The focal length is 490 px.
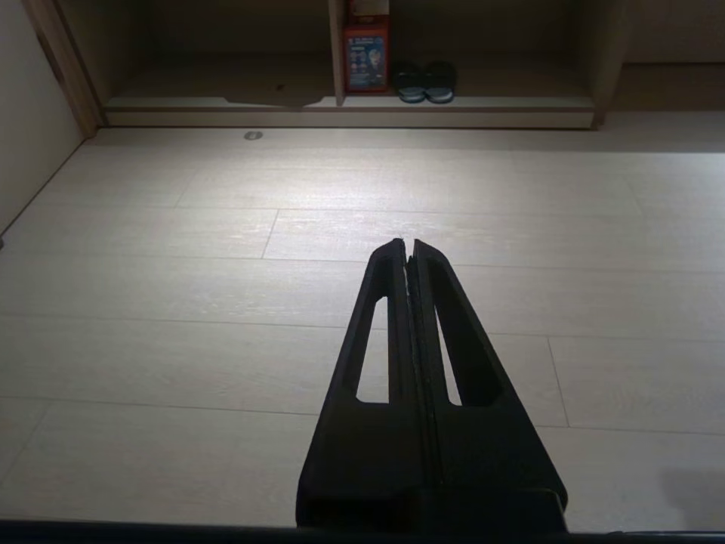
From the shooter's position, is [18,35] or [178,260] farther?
[18,35]

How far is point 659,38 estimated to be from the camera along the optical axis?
1.80m

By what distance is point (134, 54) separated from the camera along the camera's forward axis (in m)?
1.78

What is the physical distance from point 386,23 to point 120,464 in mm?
1402

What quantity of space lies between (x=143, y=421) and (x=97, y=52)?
1.29 m

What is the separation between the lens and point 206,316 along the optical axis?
3.351ft

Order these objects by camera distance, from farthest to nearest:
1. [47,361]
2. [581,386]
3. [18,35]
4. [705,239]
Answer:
[18,35] > [705,239] > [47,361] > [581,386]

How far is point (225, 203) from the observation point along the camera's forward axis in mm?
1308

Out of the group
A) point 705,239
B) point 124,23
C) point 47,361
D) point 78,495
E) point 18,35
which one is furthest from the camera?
point 124,23

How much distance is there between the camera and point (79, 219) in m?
1.28

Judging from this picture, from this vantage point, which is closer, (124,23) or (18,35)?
(18,35)

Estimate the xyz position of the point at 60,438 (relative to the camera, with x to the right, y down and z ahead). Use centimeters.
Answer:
(-51.8, 28.5, 83.1)

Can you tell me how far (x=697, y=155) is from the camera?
1405 mm

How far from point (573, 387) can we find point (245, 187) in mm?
968

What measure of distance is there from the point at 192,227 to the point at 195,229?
0.044 ft

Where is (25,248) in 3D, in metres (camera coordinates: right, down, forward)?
(-0.833, -0.057, 1.206)

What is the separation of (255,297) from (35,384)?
44.2 cm

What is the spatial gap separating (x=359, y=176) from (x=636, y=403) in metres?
0.88

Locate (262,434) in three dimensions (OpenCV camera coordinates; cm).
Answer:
(-16.8, 27.3, 82.0)

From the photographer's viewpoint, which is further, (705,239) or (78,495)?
(705,239)

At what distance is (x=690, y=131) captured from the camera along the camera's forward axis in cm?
150.3

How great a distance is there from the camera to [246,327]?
993mm

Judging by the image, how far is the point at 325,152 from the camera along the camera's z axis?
4.863 ft
